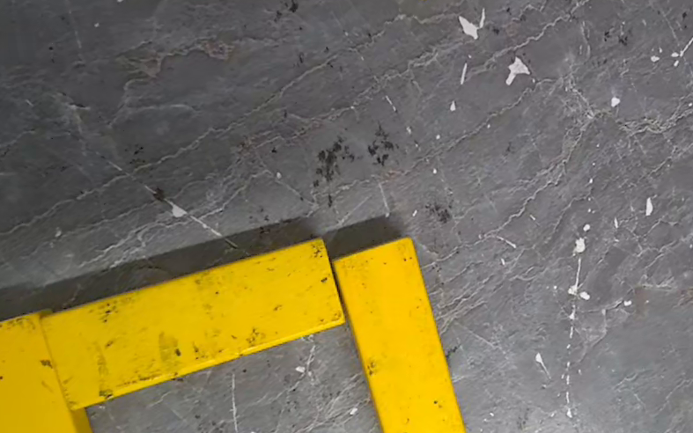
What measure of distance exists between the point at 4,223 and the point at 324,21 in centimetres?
12.4

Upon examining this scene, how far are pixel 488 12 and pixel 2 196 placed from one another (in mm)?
181

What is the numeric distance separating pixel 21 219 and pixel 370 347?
120mm

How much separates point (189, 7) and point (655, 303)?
21.2cm

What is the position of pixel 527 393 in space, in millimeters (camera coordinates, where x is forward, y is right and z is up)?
(229, 75, -68)

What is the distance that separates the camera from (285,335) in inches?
8.18

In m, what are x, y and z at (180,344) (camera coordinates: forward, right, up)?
(0.205, -0.052, -0.040)

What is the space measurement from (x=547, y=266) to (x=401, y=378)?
7.6 cm

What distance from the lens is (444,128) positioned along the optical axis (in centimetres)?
23.2

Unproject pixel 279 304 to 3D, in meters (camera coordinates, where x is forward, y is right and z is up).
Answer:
(0.208, -0.021, -0.029)

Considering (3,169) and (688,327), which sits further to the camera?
(688,327)

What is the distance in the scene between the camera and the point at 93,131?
0.221 m

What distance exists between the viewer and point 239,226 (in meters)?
0.223

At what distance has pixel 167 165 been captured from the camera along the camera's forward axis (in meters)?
0.222

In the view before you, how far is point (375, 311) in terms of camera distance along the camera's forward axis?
0.210 metres

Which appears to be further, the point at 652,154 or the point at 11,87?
the point at 652,154

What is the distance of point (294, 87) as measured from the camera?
22.8 cm

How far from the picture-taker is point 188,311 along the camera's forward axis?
205mm

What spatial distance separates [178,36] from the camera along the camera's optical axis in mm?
225

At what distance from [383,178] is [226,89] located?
6.2 cm

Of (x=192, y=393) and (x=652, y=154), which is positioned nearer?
(x=192, y=393)
